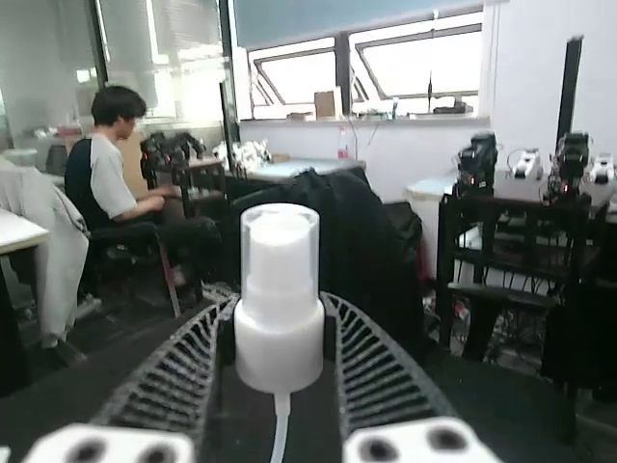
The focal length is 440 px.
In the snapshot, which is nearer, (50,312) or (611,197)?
(611,197)

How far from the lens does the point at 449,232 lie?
1.397m

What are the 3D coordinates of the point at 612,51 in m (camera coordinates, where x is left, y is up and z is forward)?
(-1.222, 0.690, 1.713)

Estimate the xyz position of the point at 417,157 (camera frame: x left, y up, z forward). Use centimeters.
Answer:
(-64.6, 38.7, 245.3)

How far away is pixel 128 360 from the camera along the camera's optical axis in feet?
2.128

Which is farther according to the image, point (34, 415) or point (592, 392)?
point (592, 392)

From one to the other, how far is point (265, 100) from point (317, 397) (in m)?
2.850

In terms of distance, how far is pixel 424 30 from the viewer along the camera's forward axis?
2353 millimetres

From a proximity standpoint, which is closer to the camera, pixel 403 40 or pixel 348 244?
pixel 348 244

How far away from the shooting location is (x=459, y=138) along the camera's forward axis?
2286 mm

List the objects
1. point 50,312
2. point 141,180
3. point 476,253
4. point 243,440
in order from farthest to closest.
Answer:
point 141,180 → point 50,312 → point 476,253 → point 243,440

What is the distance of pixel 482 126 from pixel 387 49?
727mm

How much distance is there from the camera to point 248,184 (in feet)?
7.560

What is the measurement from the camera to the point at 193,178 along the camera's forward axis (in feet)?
7.726

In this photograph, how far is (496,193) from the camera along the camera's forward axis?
54.56 inches

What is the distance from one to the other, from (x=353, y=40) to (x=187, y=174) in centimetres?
129.2

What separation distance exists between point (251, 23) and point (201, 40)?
0.427m

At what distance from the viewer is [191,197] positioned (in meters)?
2.243

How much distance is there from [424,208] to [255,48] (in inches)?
68.32

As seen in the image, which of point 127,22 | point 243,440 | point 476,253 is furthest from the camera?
point 127,22

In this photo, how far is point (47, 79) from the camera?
2.666 m

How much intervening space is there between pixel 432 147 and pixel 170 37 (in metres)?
1.990

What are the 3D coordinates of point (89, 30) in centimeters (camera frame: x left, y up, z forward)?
(136.4, 125.4, 280.2)
